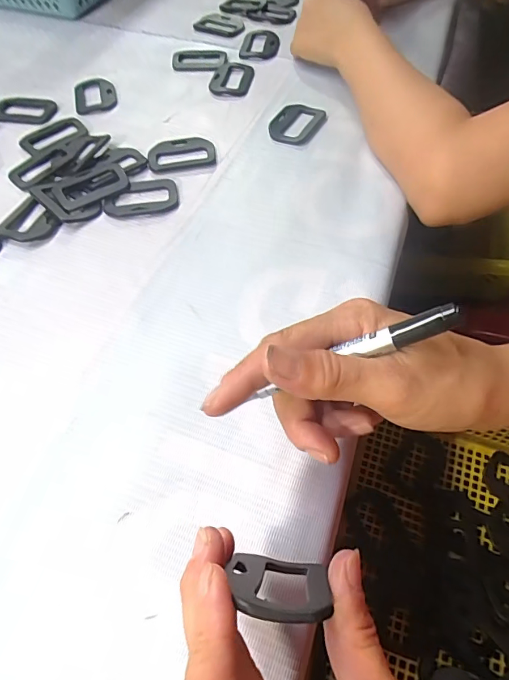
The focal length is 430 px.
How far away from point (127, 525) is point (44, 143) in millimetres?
362

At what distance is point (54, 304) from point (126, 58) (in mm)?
353

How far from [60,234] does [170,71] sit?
26.2cm

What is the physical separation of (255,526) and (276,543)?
0.013m

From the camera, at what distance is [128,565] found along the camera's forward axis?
21.0cm

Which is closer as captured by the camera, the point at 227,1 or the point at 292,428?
the point at 292,428

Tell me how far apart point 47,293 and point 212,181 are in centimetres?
16.7

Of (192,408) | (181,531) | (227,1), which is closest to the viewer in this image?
(181,531)

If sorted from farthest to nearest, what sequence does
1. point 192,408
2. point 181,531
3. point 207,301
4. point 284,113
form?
point 284,113, point 207,301, point 192,408, point 181,531

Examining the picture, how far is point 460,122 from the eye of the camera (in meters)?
0.318

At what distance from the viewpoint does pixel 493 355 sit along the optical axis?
18.5 centimetres

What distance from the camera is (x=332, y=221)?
0.338 metres

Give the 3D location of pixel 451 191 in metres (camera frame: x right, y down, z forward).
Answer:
(0.149, -0.113, 0.323)

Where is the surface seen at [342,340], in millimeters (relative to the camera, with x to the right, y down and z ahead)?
(38, 0, 184)

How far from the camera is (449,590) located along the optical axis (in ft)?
1.130

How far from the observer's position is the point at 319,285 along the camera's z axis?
1.001ft

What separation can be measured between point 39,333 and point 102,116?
0.260 metres

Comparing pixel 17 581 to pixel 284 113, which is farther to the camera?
pixel 284 113

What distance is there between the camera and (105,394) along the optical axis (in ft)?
0.867

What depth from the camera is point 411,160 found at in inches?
13.47

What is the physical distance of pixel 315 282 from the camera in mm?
307

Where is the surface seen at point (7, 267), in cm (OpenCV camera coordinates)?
(-18.8, -5.5, 32.3)

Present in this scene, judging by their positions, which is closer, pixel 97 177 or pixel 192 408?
pixel 192 408
